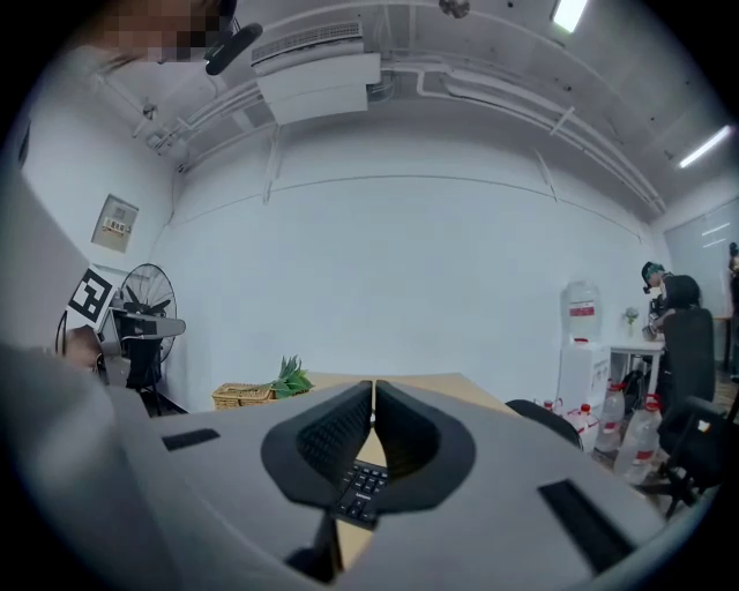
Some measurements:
The distance between the lens and pixel (328, 281) is 105.9 cm.
From the lens, pixel (374, 316) is about 100.5 cm away.
Pixel (233, 291) is at a depth of 112.2 cm.
